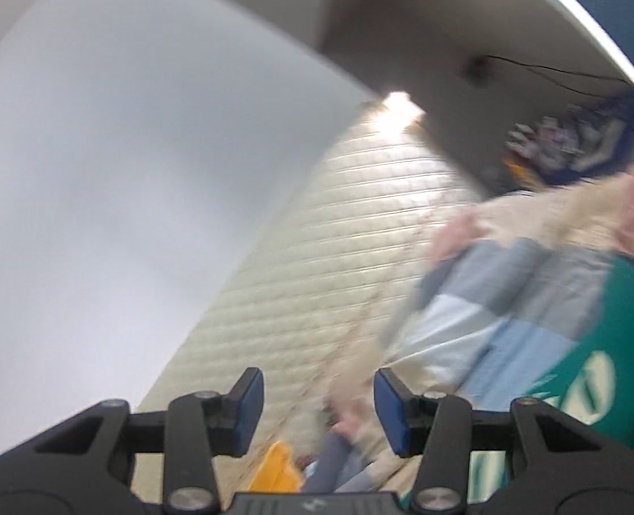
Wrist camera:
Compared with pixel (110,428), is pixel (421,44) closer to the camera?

no

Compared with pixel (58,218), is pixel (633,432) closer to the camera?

yes

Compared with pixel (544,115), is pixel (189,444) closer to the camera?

yes

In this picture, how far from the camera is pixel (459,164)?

123 centimetres

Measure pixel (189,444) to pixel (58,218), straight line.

154 centimetres

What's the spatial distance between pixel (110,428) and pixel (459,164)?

129 centimetres

